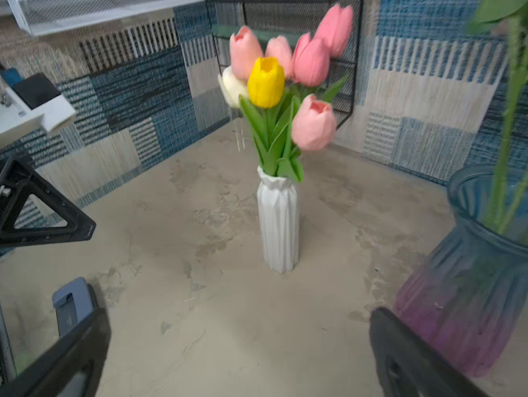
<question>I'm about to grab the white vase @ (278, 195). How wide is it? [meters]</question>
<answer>0.06 meters, roughly.</answer>
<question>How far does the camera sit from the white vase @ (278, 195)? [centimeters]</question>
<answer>36 centimeters or so.</answer>
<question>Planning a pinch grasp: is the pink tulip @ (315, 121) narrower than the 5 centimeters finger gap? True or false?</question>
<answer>true</answer>
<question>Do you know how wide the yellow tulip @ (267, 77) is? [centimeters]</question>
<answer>Looks like 3 centimeters.</answer>
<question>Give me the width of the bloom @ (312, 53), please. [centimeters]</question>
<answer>The bloom @ (312, 53): about 4 centimeters.</answer>
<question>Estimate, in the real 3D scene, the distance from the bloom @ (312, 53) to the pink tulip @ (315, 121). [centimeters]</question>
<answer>That's roughly 8 centimeters.</answer>
